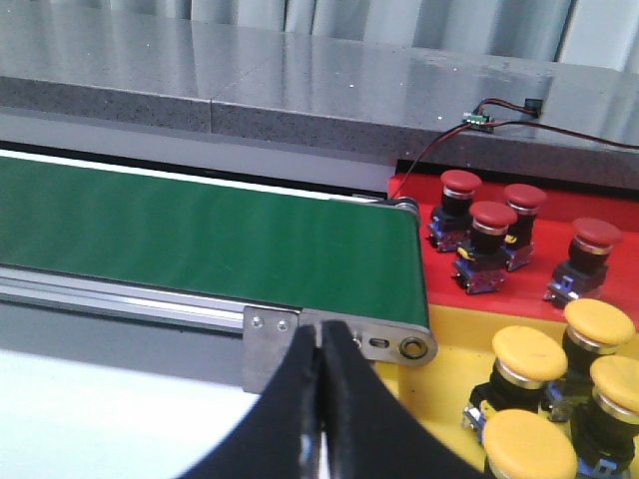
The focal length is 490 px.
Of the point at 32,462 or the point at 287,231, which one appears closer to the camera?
the point at 32,462

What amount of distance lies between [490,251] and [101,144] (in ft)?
1.544

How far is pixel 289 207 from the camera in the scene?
0.403 m

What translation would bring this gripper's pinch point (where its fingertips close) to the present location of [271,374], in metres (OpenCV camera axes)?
(-0.032, 0.061, 0.195)

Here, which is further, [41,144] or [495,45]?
[495,45]

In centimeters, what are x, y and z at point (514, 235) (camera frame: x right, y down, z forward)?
(18.3, 0.6, 45.5)

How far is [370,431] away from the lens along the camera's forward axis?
71mm

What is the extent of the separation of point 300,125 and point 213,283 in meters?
0.296

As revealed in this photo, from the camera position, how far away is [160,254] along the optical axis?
0.326m

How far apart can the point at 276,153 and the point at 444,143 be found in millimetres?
194

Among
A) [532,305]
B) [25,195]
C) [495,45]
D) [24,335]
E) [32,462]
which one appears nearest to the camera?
[32,462]

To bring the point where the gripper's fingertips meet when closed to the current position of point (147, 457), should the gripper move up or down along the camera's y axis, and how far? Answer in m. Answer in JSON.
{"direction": "down", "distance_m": 0.096}

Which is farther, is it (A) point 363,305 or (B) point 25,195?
(B) point 25,195

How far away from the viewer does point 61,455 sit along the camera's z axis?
273mm

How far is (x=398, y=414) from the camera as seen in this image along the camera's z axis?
0.248 ft

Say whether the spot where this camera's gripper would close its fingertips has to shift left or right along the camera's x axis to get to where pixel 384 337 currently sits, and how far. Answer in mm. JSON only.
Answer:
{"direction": "right", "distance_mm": 37}

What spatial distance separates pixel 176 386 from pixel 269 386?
0.853 ft

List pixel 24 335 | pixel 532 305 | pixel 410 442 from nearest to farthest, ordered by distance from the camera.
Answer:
1. pixel 410 442
2. pixel 24 335
3. pixel 532 305

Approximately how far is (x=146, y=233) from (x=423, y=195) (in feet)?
1.123

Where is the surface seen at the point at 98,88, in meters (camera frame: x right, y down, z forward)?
(-0.247, -0.159, 0.562)

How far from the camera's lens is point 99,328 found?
361 millimetres

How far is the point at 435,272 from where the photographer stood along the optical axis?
0.459 m

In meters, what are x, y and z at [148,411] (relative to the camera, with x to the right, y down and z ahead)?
(-0.103, 0.112, 0.303)

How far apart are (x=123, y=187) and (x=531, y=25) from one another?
3.277ft

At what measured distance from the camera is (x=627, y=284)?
471 millimetres

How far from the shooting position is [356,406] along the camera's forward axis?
7.8 centimetres

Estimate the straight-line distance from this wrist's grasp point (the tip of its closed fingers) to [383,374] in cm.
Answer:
19.6
